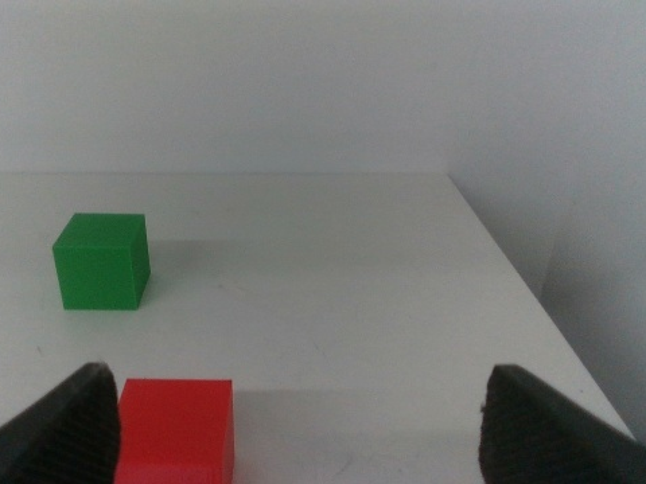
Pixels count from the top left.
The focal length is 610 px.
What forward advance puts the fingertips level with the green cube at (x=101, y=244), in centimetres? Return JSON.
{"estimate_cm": 27.2}

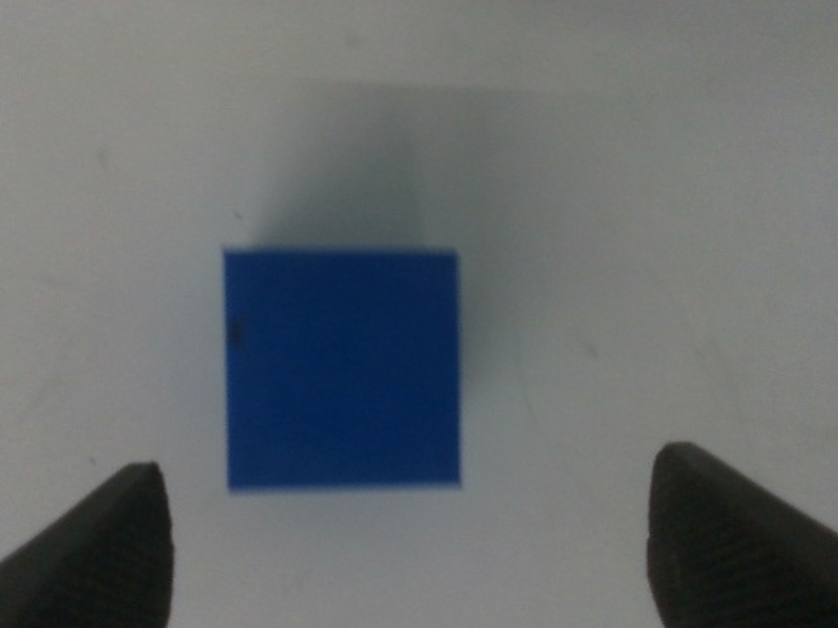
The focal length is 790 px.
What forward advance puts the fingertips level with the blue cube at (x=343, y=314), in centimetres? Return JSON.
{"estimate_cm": 5.5}

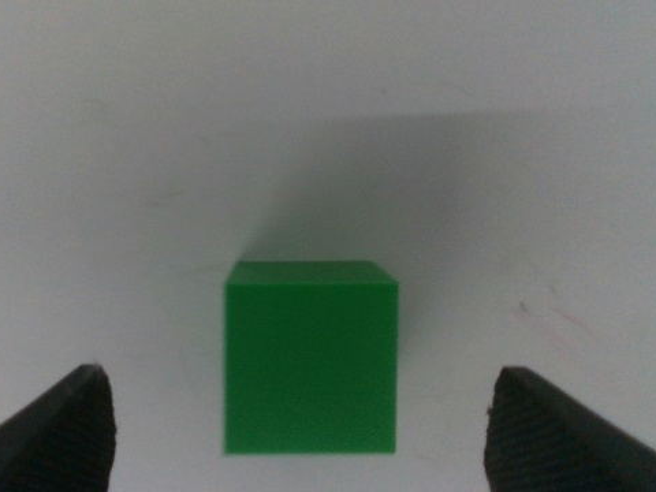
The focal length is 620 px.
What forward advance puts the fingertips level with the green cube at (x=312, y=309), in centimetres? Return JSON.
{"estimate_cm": 5.6}

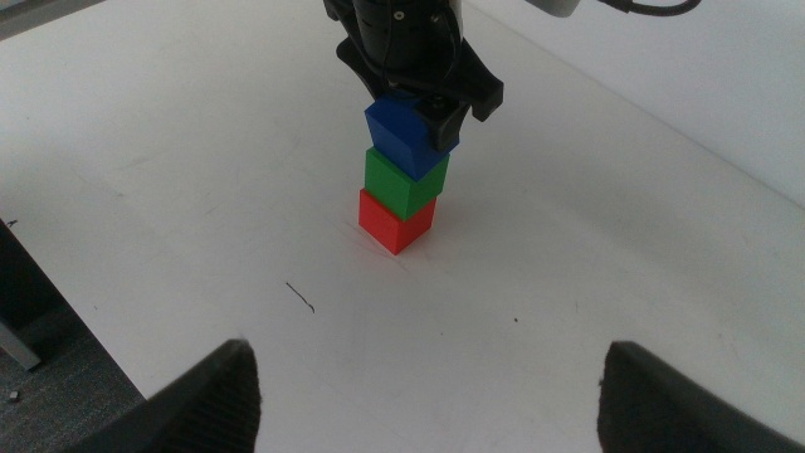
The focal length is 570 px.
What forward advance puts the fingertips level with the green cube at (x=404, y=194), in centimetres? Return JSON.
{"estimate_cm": 33.7}

